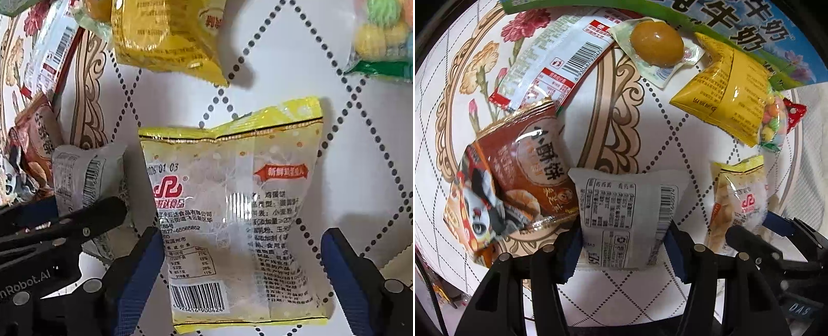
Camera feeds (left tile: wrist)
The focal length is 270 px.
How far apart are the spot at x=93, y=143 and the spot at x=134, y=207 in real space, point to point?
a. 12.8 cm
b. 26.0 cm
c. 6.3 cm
c.
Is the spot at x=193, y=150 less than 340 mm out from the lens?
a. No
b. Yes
b.
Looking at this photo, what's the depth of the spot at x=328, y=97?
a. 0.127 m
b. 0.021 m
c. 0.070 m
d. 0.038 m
a.
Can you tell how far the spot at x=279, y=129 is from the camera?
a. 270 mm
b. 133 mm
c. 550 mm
b.
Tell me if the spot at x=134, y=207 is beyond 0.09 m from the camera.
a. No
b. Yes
b.
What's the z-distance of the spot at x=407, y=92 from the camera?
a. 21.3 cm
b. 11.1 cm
b.
